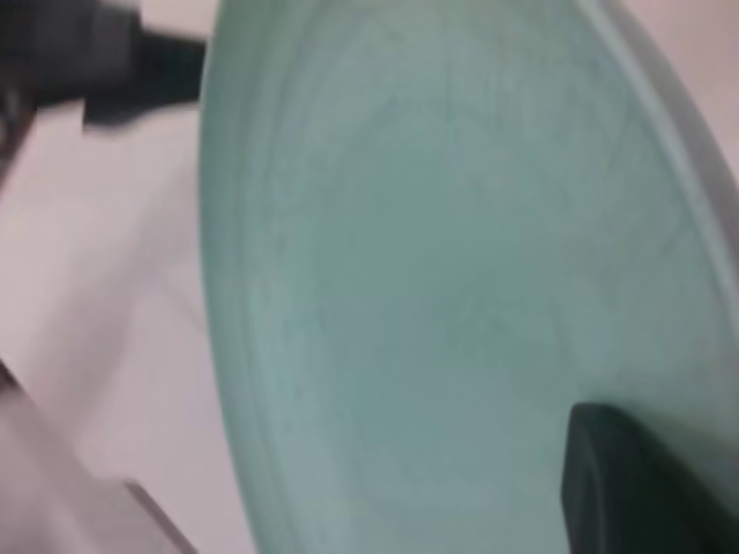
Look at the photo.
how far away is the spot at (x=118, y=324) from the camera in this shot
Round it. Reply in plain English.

The depth at the spot at (x=118, y=324) is 56cm.

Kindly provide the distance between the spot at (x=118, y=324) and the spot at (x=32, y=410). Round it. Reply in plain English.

Between the spot at (x=118, y=324) and the spot at (x=32, y=410), the distance is 12cm.

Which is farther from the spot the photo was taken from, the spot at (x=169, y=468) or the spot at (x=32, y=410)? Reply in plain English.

Of the spot at (x=169, y=468) and the spot at (x=32, y=410), the one farther from the camera is the spot at (x=32, y=410).

